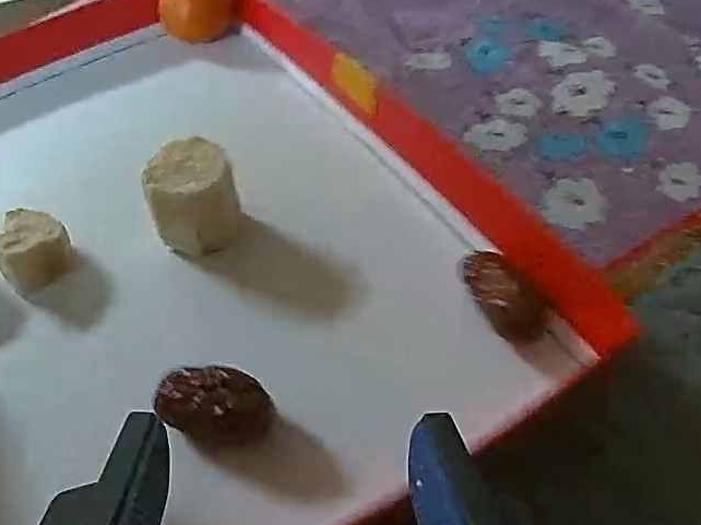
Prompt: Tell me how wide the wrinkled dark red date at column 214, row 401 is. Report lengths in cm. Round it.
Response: 2

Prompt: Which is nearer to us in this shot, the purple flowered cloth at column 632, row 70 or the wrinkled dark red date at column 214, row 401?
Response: wrinkled dark red date

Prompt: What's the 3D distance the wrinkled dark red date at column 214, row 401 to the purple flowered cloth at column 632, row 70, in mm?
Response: 233

